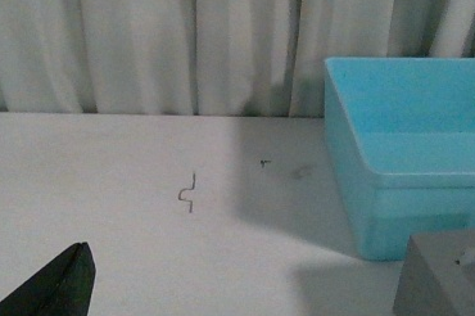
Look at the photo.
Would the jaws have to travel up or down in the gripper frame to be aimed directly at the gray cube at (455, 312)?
Move the gripper down.

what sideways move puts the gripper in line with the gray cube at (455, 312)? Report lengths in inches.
Something like 4.7 in right.

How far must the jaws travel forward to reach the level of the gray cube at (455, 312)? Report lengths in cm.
The gray cube at (455, 312): 14.0 cm.

